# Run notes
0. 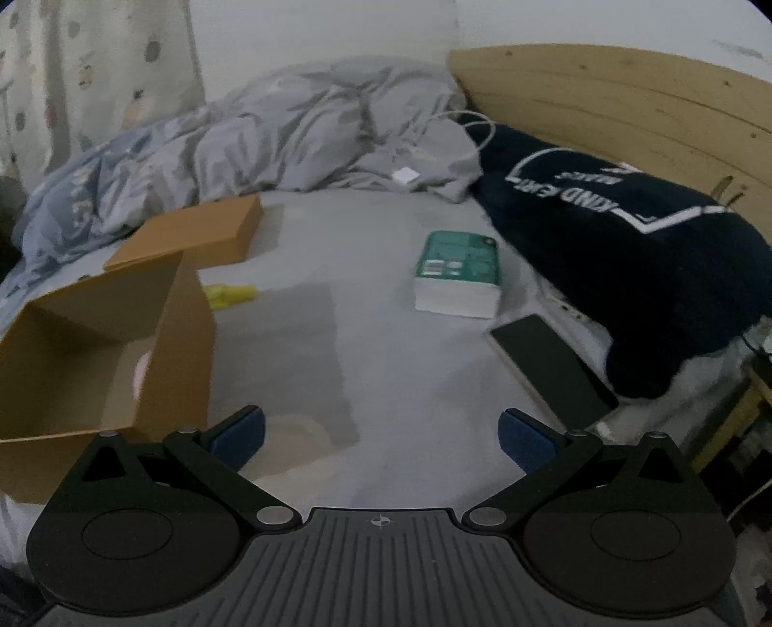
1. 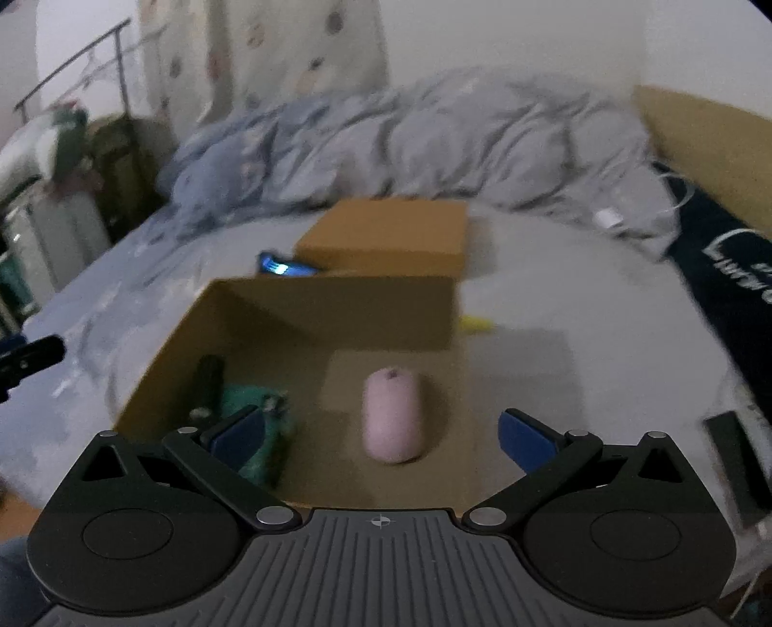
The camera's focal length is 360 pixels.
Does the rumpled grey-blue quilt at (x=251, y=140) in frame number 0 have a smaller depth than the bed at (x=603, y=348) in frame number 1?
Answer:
no
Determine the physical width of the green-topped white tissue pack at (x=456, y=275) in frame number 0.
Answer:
9.8 cm
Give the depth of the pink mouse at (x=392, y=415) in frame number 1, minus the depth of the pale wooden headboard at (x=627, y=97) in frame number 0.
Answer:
-19.0 cm
